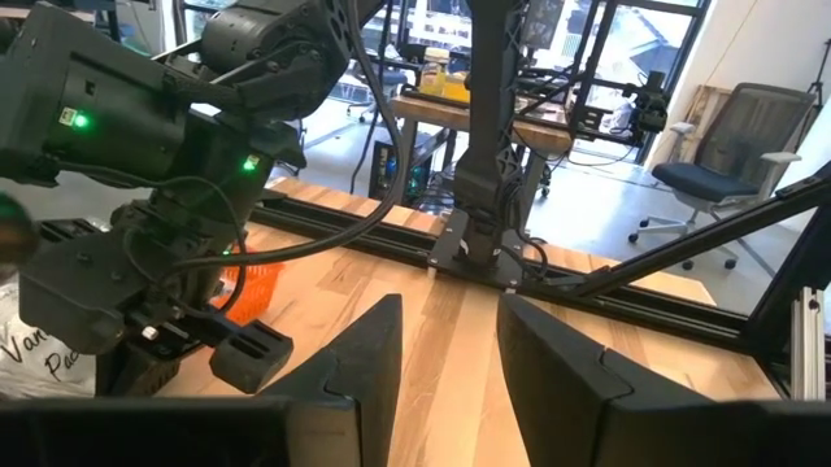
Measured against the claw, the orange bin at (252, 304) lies left.
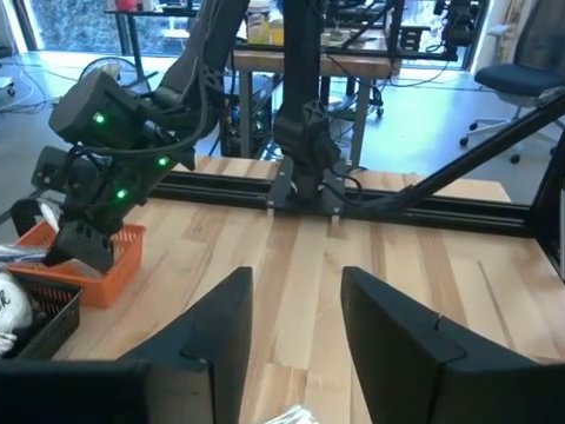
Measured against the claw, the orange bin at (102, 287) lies left.
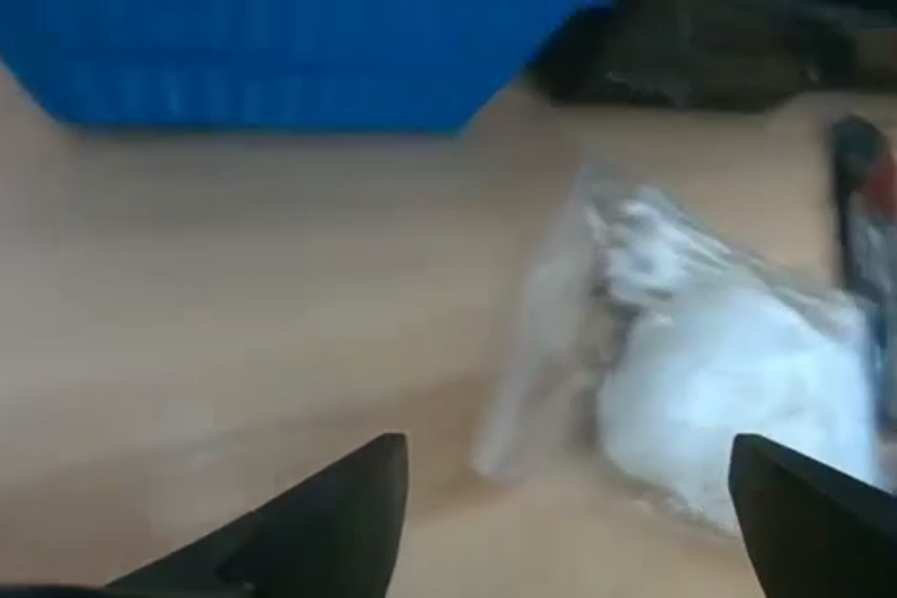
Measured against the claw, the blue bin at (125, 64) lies left.
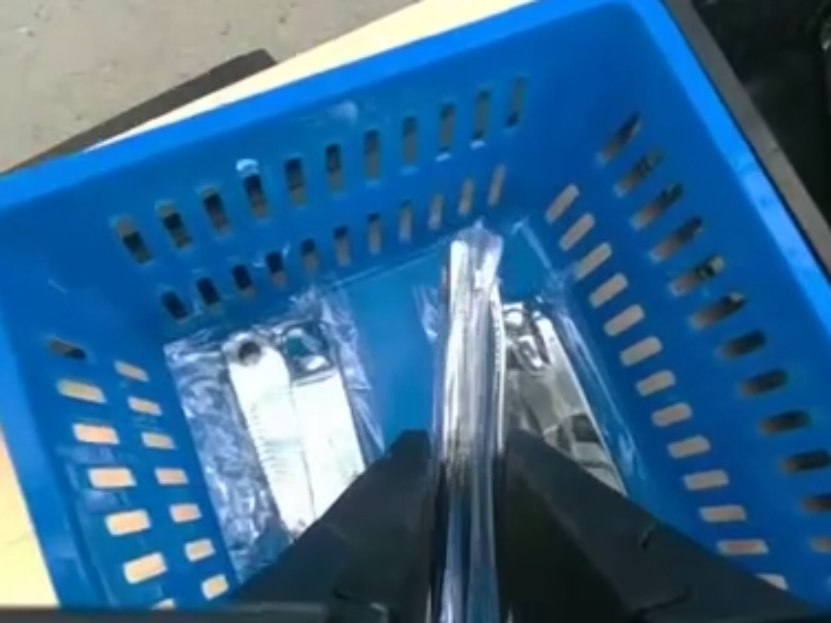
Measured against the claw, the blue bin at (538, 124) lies right.
